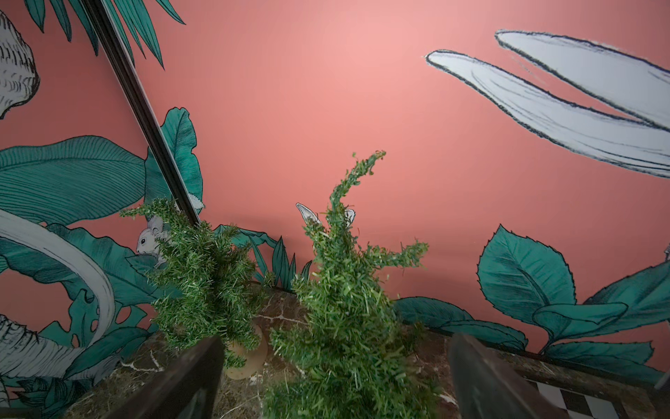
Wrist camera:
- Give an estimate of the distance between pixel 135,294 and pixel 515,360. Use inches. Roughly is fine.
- 40 in
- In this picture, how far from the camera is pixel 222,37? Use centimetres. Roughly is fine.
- 52 cm
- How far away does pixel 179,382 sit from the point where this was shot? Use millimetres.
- 69 mm
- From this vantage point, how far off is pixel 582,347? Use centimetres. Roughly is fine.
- 46 cm
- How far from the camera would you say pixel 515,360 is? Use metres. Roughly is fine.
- 0.48 m
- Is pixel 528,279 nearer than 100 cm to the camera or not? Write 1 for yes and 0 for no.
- 1
